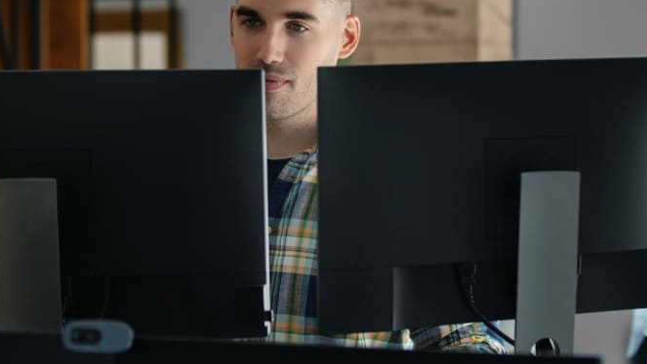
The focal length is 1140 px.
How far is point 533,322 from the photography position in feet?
5.15

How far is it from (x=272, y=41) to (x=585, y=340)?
8.55 ft

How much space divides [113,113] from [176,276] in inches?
8.8

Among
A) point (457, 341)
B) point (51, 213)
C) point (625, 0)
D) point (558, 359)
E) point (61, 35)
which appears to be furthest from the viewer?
point (625, 0)

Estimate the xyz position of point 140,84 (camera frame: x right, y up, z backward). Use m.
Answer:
(-0.23, 0.12, -1.41)

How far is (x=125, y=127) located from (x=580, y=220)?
2.12ft

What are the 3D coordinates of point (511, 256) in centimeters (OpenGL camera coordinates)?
(26, -10, -157)

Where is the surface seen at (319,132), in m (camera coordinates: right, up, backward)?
(-0.01, 0.06, -1.43)

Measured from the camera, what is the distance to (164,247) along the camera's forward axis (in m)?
1.43

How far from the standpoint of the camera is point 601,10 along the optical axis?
6.56m

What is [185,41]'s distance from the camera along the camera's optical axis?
727 centimetres

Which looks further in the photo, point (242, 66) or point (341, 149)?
point (242, 66)

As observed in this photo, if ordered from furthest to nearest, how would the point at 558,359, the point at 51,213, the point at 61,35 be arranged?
the point at 61,35 → the point at 51,213 → the point at 558,359

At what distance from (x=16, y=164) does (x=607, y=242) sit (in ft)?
2.68

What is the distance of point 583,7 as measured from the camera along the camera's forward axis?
6.57m

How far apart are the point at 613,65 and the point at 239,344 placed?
846mm

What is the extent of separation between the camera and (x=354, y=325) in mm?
1468

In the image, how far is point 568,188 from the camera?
1527mm

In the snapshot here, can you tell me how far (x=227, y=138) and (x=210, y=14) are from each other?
594 centimetres

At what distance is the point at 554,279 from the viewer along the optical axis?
156cm

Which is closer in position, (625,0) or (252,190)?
(252,190)

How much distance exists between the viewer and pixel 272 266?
1.94 m
